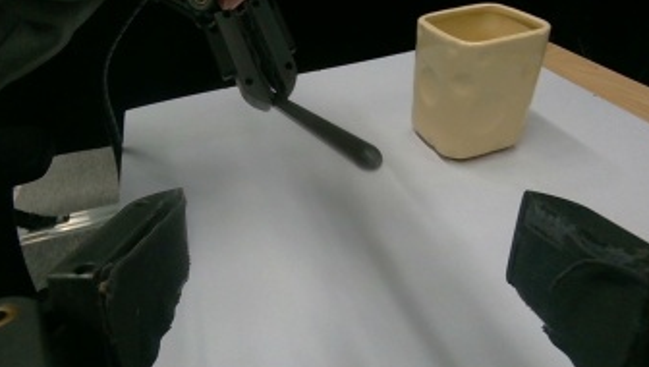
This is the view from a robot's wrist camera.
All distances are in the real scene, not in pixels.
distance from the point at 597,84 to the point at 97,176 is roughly 166.4 cm
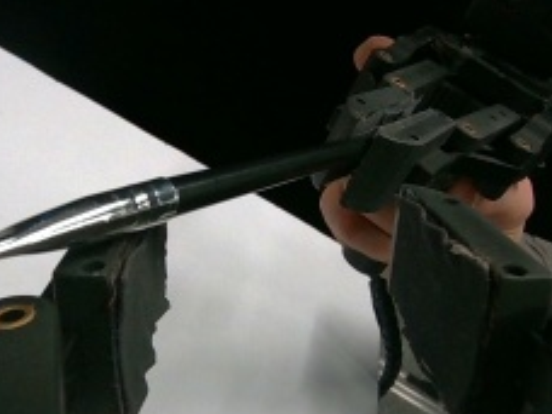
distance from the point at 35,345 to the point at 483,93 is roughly 18.9 cm
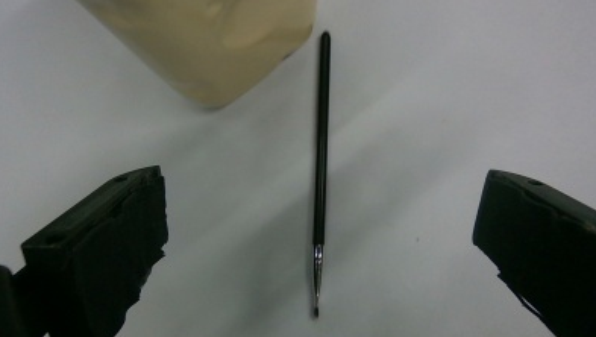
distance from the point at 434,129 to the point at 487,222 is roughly 9.7 cm
